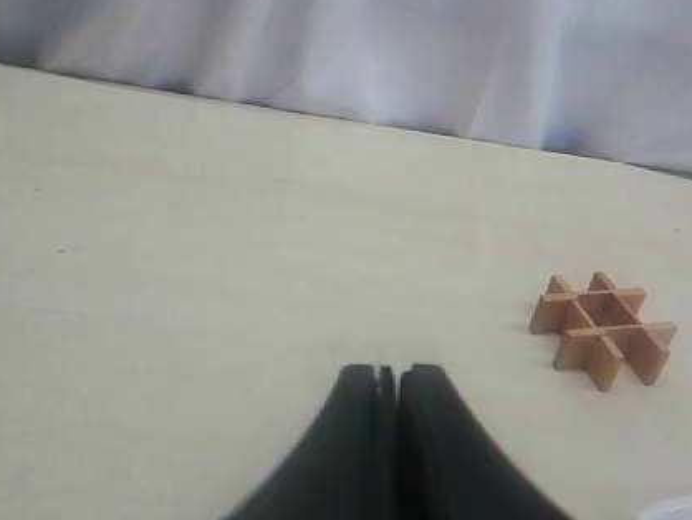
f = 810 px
Which is farther from the spot the photo was taken from, the surface at (581, 394) or the surface at (232, 171)?
=> the surface at (232, 171)
Estimate depth: the puzzle at (603, 328). Report lengths in m.
=> 0.444 m
What is the depth value of the surface at (381, 481) in m?
=> 0.089 m
From this vantage point, how far off is the surface at (166, 40) in m?
=> 0.642 m
